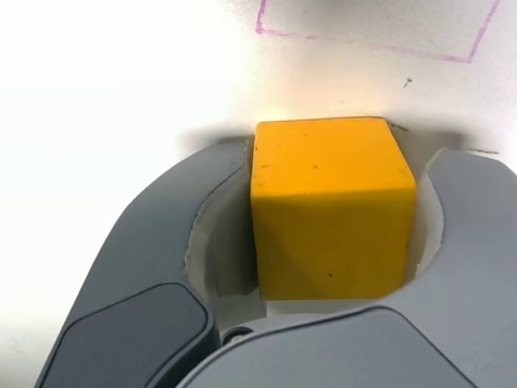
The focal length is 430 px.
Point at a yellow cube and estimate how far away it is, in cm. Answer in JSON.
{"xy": [330, 212], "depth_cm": 10.3}
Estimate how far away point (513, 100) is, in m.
0.129
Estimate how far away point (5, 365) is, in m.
0.218
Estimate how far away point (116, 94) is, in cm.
13.2
